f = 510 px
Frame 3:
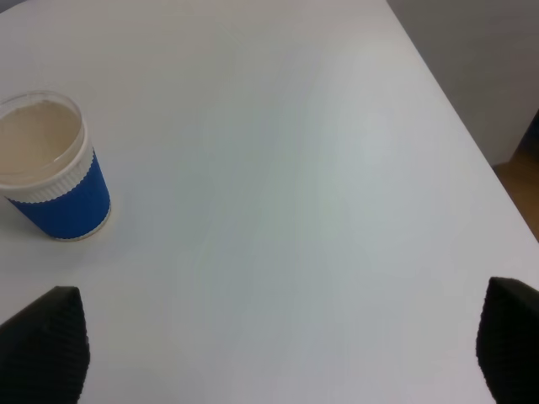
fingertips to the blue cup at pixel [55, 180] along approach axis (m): 0.219
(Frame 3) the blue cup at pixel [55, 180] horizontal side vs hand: left
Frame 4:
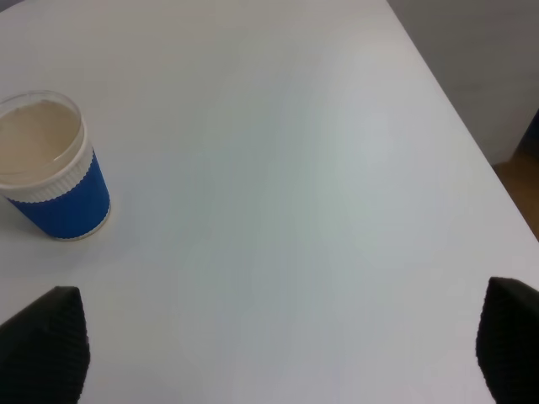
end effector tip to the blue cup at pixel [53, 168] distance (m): 0.264
